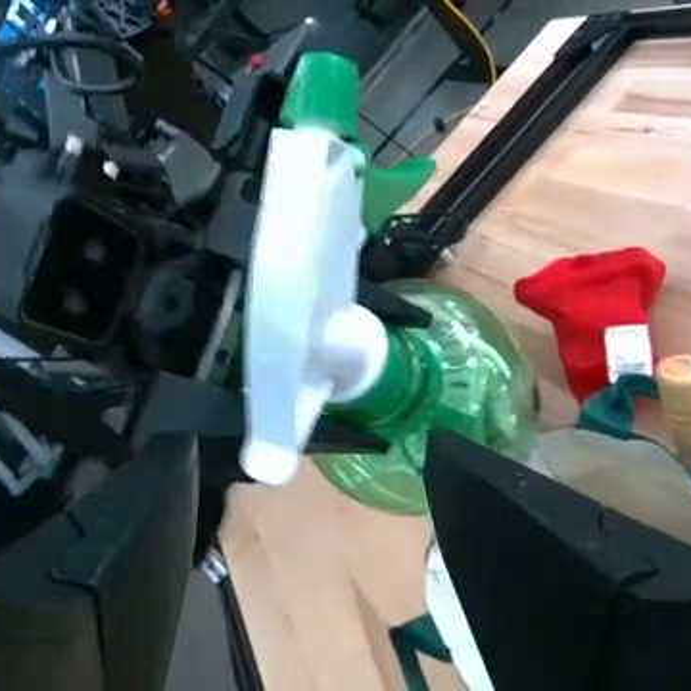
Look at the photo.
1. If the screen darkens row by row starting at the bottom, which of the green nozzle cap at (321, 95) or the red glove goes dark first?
the red glove
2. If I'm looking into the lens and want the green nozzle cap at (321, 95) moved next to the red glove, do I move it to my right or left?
left
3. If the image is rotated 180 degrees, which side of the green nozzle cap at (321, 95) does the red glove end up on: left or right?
left
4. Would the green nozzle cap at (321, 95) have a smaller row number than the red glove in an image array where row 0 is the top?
yes
